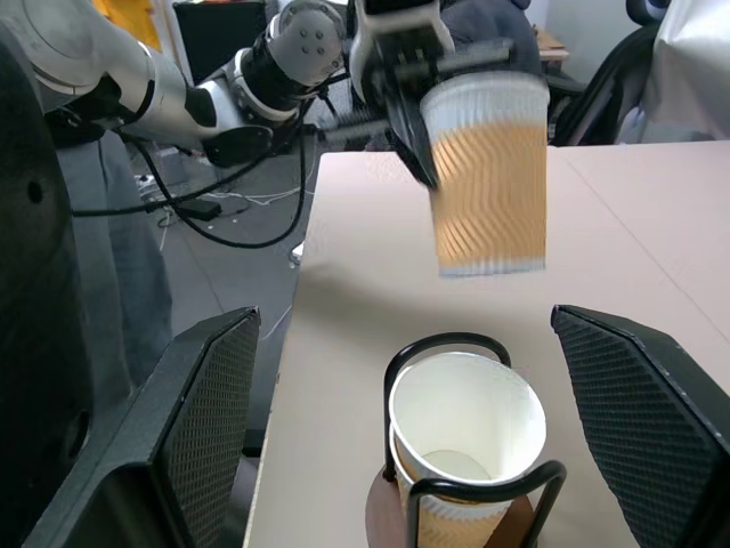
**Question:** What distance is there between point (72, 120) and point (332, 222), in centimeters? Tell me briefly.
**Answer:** Taking depth into account, point (72, 120) and point (332, 222) are 30.0 cm apart.

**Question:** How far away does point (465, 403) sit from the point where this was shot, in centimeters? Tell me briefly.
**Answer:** From the viewpoint of this photo, point (465, 403) is 25.2 cm away.

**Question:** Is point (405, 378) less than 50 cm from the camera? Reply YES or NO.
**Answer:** YES

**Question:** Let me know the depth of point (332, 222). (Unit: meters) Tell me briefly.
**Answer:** In this image, the depth of point (332, 222) is roughly 0.559 m.

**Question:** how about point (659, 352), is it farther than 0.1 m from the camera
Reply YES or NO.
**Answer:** NO

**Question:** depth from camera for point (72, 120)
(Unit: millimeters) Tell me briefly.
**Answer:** From the viewpoint of this photo, point (72, 120) is 316 mm away.

